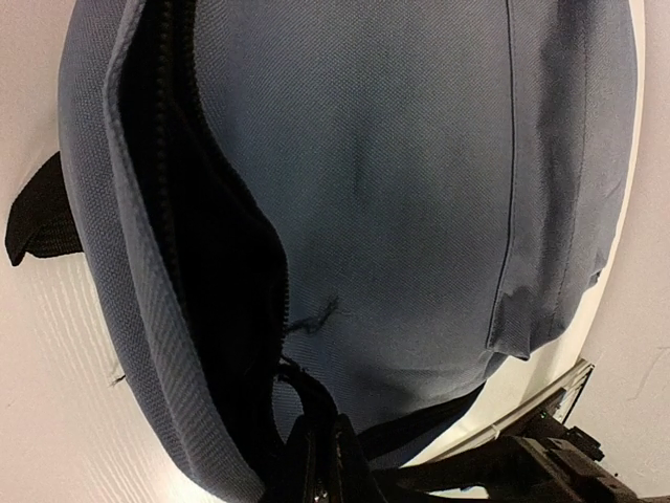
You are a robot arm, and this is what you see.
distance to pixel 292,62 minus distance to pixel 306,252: -3cm
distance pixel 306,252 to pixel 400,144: 6cm
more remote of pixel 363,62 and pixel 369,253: pixel 369,253
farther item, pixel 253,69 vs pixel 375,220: pixel 375,220
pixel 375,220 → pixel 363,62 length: 7cm
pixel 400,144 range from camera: 15cm
